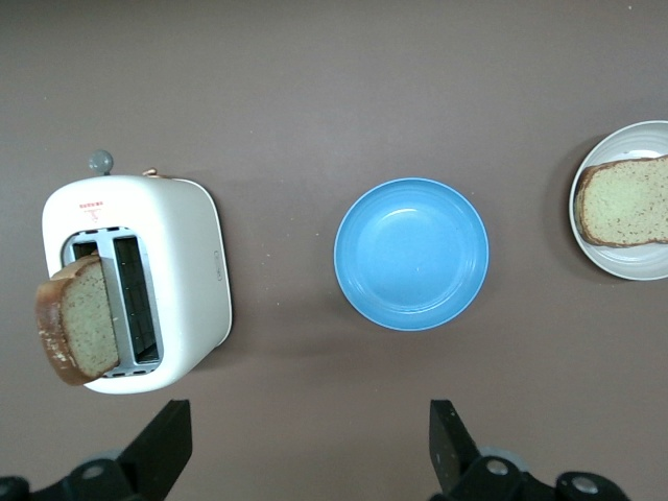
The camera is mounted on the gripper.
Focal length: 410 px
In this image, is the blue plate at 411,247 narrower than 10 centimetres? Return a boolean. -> False
